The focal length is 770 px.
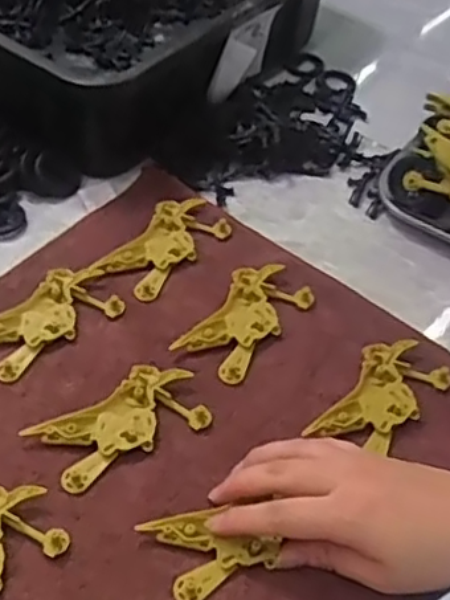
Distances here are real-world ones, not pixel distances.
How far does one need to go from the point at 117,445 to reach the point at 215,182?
26.8 cm

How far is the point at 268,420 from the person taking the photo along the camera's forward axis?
0.484 metres

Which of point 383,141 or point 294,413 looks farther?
point 383,141

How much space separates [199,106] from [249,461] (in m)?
0.320

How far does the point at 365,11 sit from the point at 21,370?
2.063ft

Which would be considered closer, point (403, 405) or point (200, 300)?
point (403, 405)

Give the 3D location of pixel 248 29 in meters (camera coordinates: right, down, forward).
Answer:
(0.019, -0.236, 0.682)

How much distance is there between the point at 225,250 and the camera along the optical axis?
57.7cm

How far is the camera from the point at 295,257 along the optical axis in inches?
22.84

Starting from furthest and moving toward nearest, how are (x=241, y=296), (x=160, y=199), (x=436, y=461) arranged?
1. (x=160, y=199)
2. (x=241, y=296)
3. (x=436, y=461)

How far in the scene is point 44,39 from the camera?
0.765 m

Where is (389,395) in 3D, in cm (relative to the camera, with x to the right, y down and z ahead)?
(10.5, 6.1, 49.4)

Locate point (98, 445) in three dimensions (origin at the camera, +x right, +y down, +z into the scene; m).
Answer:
(-0.075, 0.087, 0.450)

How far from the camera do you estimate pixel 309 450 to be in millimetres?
426

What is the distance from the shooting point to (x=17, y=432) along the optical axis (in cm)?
45.0

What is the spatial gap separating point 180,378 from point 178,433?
36mm

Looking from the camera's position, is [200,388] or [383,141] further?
[383,141]

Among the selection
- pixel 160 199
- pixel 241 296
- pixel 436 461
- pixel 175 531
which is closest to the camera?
pixel 175 531

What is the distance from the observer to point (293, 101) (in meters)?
0.720

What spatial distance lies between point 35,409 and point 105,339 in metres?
0.070

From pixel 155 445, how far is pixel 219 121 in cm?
30.2

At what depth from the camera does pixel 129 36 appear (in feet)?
2.534

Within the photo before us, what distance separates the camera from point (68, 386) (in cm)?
48.5
